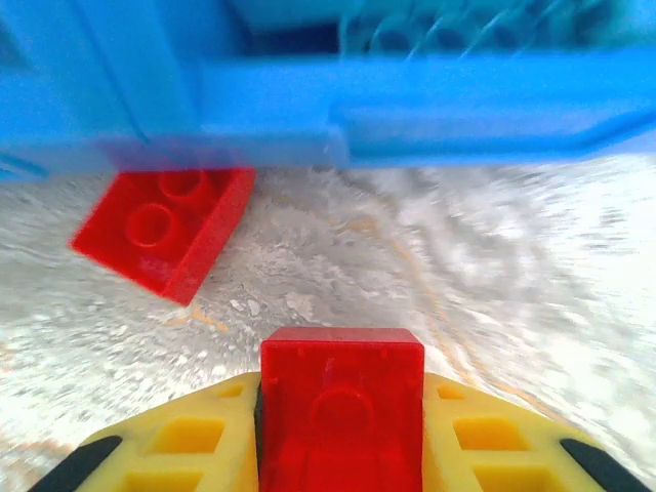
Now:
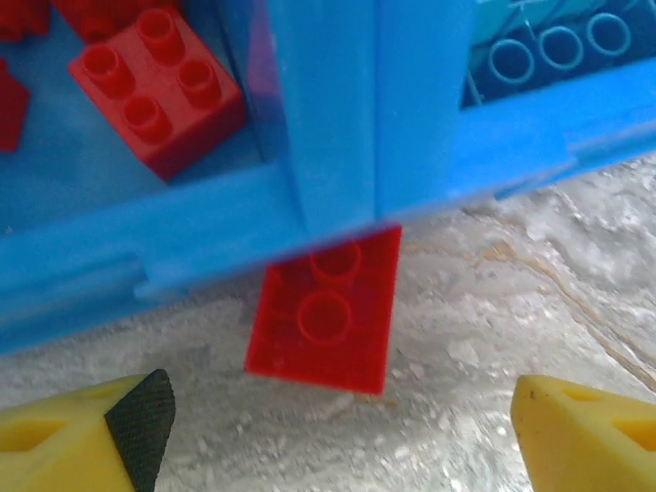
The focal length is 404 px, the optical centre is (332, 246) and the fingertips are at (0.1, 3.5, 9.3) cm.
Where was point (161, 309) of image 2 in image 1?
[52, 191]
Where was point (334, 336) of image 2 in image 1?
[153, 243]
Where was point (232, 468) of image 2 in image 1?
[75, 337]
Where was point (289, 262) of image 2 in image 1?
[142, 173]
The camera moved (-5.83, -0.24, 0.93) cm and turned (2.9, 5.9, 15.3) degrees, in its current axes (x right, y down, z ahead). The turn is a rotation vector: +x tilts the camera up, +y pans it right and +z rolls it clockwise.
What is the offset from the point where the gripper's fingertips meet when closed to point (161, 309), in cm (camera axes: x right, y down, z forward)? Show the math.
In image 1: (52, 191)
Lens distortion: small
Without the rotation = (52, 191) rotated by (-2.9, -5.9, -15.3) degrees = (-16, 295)
Shift in x = -16 - 161 = -177 px
Pixels from centre = -16 - 332 = -348 px
Depth = (focal length × move right - pixels from centre × move ahead) / shift = (404 × (-5.83) - (-348) × 0.93) / (-177) = (-2355.32 - (-323.64)) / (-177) = -2031.68 / (-177) = 11.5 cm
Right of the camera = (x - centre x) × depth / focal length = (161 - 332) × 11.5 / 404 = -4.9 cm
Down from the camera = (y - centre y) × depth / focal length = (309 - 246) × 11.5 / 404 = 1.8 cm
From the fingertips = (right, down, depth) - fingertips = (-4.9, 1.8, 11.5) - (0.1, 3.5, 9.3) = (-5.0, -1.7, 2.2) cm
Between the fingers? no
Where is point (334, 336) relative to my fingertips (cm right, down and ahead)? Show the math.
In image 1: (153, 243)
Lens distortion: small
Without the rotation = (153, 243) rotated by (-2.9, -5.9, -15.3) degrees = (109, 319)
Shift in x = 109 - 334 = -225 px
Pixels from centre = 109 - 332 = -223 px
Depth = (focal length × move right - pixels from centre × move ahead) / shift = (404 × (-5.83) - (-223) × 0.93) / (-225) = (-2355.32 - (-207.39)) / (-225) = -2147.93 / (-225) = 9.5 cm
Right of the camera = (x - centre x) × depth / focal length = (334 - 332) × 9.5 / 404 = 0.0 cm
Down from the camera = (y - centre y) × depth / focal length = (336 - 246) × 9.5 / 404 = 2.1 cm
From the fingertips = (right, down, depth) - fingertips = (0.0, 2.1, 9.5) - (0.1, 3.5, 9.3) = (-0.1, -1.4, 0.2) cm
Between the fingers? maybe
